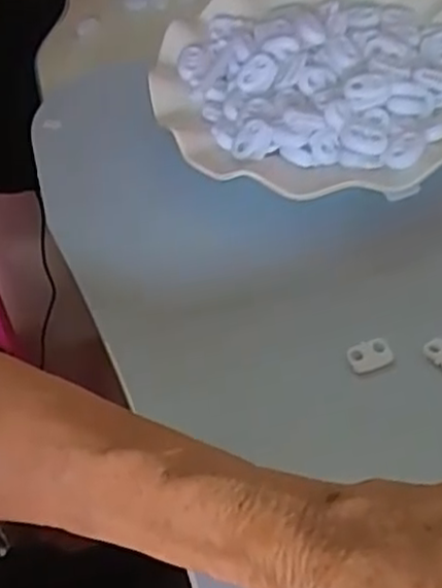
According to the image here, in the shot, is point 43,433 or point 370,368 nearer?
point 43,433

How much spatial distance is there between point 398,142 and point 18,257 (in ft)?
3.916

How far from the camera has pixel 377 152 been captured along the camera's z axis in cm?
36.5

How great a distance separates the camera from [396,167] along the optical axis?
1.195 ft

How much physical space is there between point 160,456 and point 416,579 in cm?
8.9

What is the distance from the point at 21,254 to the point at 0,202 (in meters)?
0.109

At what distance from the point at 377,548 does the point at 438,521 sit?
16 mm

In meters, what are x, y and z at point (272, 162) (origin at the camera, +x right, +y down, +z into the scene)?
(0.025, -0.064, 0.378)

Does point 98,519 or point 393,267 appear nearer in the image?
point 98,519

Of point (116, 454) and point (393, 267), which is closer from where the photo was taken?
point (116, 454)

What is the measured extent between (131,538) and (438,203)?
218 millimetres

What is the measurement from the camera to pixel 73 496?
0.253 m

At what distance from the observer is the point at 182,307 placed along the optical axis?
342 millimetres

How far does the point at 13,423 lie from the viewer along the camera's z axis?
259mm

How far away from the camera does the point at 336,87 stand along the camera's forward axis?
0.388m

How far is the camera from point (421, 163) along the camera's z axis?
0.357 m

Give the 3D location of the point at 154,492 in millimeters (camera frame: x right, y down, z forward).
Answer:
(-21, 63, 233)

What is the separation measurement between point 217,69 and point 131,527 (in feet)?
0.852

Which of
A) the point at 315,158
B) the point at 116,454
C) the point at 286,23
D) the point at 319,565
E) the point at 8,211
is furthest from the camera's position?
the point at 8,211

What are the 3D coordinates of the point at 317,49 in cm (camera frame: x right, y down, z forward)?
(5.0, -12.7, 40.6)

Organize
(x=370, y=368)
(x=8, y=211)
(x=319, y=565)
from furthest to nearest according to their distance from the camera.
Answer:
(x=8, y=211) > (x=370, y=368) > (x=319, y=565)

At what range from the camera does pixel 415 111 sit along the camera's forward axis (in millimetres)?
385

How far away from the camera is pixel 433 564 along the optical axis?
17.8cm
